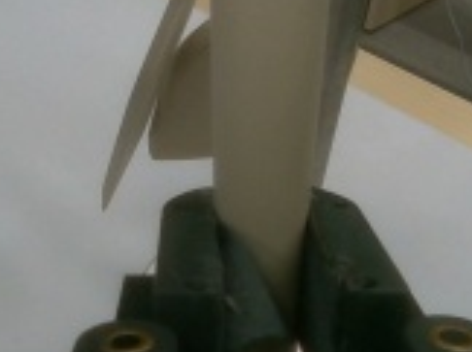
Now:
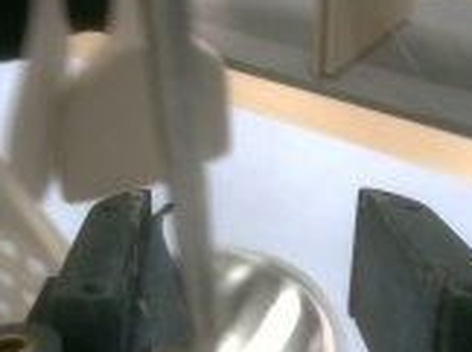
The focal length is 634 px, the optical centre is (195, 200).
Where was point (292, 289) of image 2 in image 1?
hidden
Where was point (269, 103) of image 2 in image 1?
hidden
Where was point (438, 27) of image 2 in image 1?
out of view
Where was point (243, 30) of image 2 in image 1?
out of view
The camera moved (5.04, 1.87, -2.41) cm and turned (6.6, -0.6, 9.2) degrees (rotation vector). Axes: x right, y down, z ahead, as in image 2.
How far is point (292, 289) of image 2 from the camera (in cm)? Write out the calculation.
Same point in image 1: hidden, so can't triangulate
Depth ≈ 37.2 cm
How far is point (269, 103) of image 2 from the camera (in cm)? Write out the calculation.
Same point in image 1: hidden, so can't triangulate
Depth ≈ 58.8 cm
